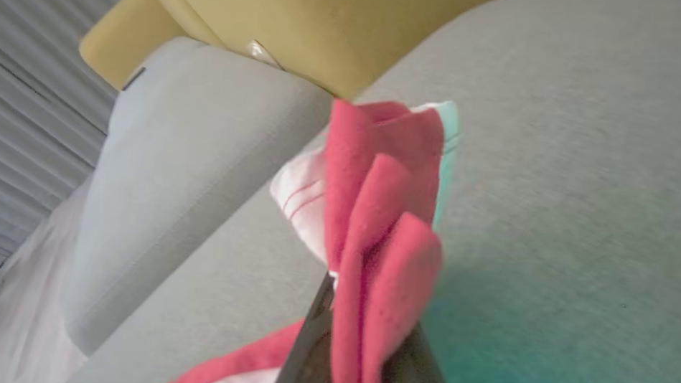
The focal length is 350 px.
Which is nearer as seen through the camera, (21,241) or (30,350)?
(30,350)

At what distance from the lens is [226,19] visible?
0.946 metres

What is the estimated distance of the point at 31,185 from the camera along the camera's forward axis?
122.15 inches

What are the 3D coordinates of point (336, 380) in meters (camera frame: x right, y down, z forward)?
(-0.001, 0.035, 0.062)

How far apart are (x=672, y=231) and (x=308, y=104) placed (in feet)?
1.587

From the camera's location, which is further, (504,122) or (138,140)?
(138,140)

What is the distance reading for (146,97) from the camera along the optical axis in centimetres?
118.2

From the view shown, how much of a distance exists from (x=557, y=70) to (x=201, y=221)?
459 millimetres

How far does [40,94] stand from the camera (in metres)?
2.936

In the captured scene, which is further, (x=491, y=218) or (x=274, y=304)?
(x=274, y=304)

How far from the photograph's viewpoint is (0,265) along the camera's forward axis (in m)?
3.171

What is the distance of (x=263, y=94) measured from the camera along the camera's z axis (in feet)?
1.976

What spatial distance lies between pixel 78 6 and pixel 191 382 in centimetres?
362.9

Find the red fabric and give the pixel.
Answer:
[378,236]

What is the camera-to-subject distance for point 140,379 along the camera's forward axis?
23.7cm

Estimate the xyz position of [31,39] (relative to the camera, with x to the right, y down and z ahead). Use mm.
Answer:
(-2309, -1136, 2804)

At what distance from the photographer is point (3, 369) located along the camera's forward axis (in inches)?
60.60

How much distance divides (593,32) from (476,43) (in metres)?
0.091
